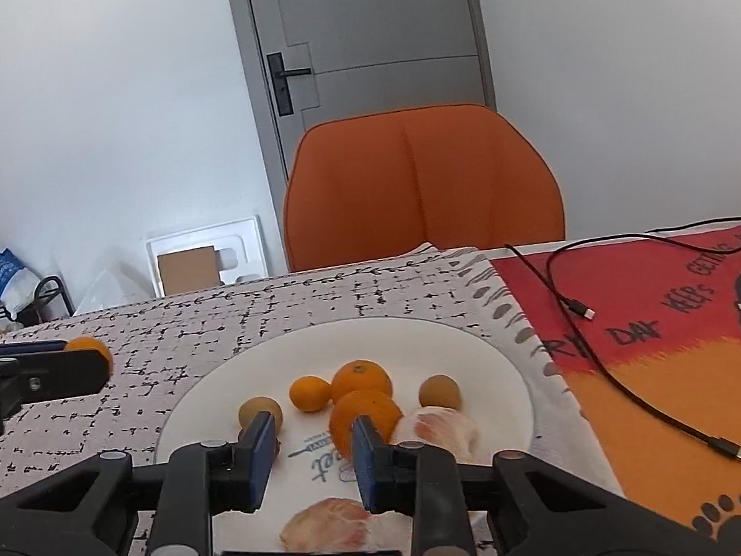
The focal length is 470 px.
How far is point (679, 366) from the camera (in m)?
0.26
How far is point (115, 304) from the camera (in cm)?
166.2
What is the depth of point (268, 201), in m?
1.71
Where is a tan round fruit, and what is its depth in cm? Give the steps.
Location: (438, 391)
Edges: (419, 389), (460, 393)
Size in the image = sqrt((460 - 419)**2 + (393 - 389)**2) = 41 px
Real size ~ 2.4 cm
Depth = focal length * real size / size in the image = 470 * 2.4 / 41 = 27.5 cm
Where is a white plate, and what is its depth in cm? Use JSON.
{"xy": [310, 473], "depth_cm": 25.0}
